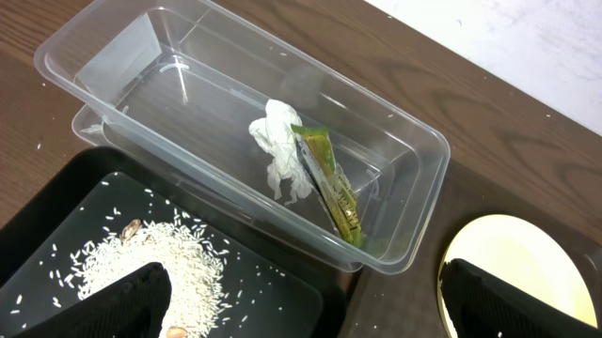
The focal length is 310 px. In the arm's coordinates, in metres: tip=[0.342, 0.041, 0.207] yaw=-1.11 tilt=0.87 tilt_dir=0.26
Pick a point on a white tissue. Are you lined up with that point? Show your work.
White tissue: pixel (270, 130)
Where the gripper would land if lowered straight down: (249, 288)
Error right in the picture ≈ 0.007 m
Error up in the picture ≈ 0.149 m
Picture right, in the arm's axes = (cos(yaw), sin(yaw)) = (cos(-1.11), sin(-1.11)) = (0.445, -0.896)
Picture up, in the arm's axes = (-sin(yaw), cos(yaw)) = (0.896, 0.445)
Move = error right × picture right + error up × picture up = 0.007 × (0.445, -0.896) + 0.149 × (0.896, 0.445) = (0.137, 0.060) m
New position = tip + move = (0.342, 0.041) + (0.137, 0.060) = (0.479, 0.101) m
Length of the move = √(0.137² + 0.060²) = 0.150 m
Lined up (within 0.02 m)? 0.150 ≥ 0.02, so no
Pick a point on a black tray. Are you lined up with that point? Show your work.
Black tray: pixel (51, 222)
Where the gripper would land if lowered straight down: (249, 288)
Error right in the picture ≈ -0.180 m
Error up in the picture ≈ 0.053 m
Picture right, in the arm's axes = (cos(yaw), sin(yaw)) = (cos(-1.11), sin(-1.11)) = (0.445, -0.896)
Picture up, in the arm's axes = (-sin(yaw), cos(yaw)) = (0.896, 0.445)
Move = error right × picture right + error up × picture up = -0.180 × (0.445, -0.896) + 0.053 × (0.896, 0.445) = (-0.033, 0.185) m
New position = tip + move = (0.342, 0.041) + (-0.033, 0.185) = (0.309, 0.226) m
Length of the move = √((-0.033)² + 0.185²) = 0.188 m
Lined up (within 0.02 m)? 0.188 ≥ 0.02, so no
